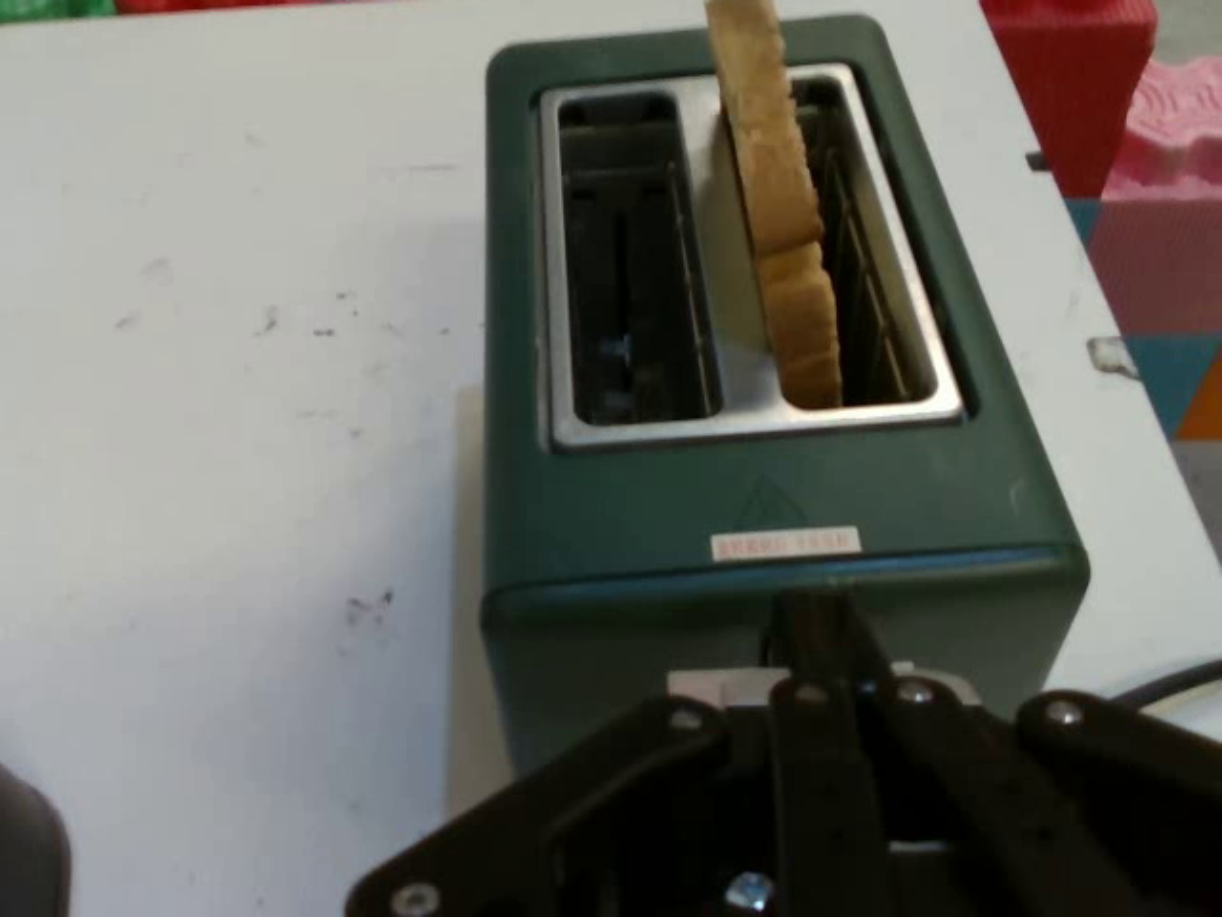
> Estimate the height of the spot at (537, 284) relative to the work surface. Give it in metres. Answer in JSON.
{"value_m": 0.156}
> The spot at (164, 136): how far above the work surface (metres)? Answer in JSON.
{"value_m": 0.000}
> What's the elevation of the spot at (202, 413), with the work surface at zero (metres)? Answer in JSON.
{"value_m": 0.000}
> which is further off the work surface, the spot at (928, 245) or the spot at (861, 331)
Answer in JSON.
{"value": "spot at (928, 245)"}
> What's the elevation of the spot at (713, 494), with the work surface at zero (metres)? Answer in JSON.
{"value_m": 0.159}
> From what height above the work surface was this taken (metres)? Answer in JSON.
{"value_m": 0.354}
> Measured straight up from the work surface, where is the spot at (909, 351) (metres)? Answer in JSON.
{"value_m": 0.150}
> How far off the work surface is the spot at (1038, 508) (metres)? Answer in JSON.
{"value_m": 0.157}
